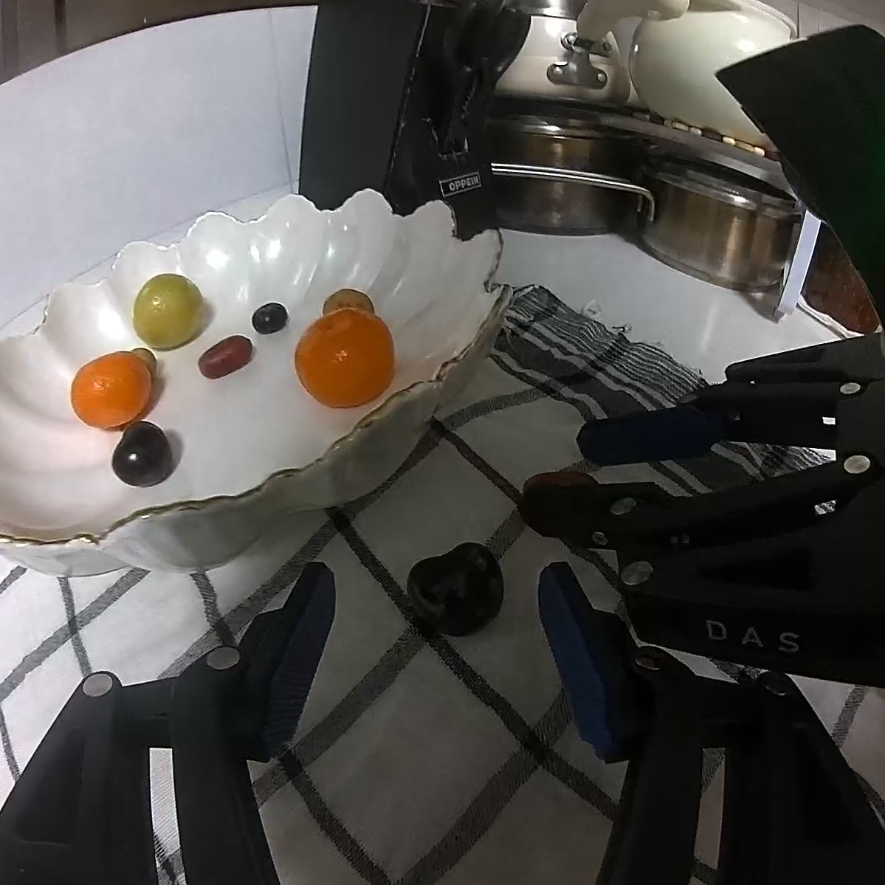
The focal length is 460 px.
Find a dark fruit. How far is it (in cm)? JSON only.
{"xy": [455, 591], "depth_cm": 12.6}
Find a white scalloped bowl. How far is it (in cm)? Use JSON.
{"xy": [263, 451], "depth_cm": 18.7}
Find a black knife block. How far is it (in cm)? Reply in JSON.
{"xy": [402, 78], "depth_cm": 19.5}
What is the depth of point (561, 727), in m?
0.11
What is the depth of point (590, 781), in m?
0.10
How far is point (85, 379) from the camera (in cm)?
17.5
